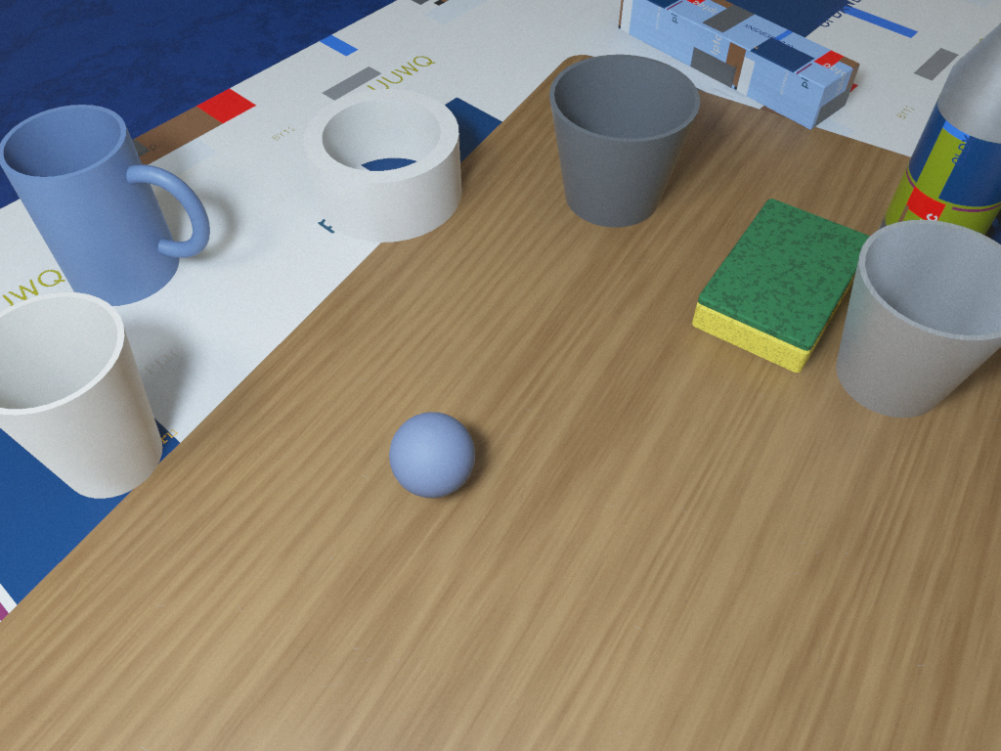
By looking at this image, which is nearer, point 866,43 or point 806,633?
point 806,633

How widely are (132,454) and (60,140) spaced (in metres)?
0.204

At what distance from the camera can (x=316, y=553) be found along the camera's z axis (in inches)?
16.26

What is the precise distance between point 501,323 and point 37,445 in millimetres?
251

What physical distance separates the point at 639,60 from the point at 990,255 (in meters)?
0.240

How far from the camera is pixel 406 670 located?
0.378m

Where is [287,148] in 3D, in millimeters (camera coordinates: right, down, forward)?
(-154, -164, 611)

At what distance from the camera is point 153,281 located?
1.696ft

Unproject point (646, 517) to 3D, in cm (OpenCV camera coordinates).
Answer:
(7.3, 7.1, 42.4)

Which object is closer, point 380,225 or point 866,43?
point 380,225

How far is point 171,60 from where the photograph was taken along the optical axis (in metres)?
2.213

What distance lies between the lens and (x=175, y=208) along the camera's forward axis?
0.571 meters

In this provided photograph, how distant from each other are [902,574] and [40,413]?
398mm

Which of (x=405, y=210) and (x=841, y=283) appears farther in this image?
(x=405, y=210)

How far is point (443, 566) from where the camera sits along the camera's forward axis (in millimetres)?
408

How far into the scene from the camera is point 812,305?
47.7 cm

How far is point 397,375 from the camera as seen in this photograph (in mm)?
481
